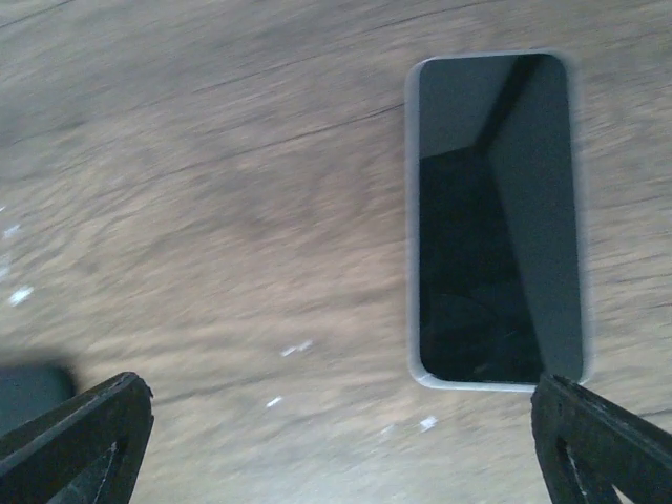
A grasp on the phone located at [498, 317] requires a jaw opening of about 72 millimeters.
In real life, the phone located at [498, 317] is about 148 millimeters long.
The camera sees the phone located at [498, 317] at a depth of 172 millimeters.
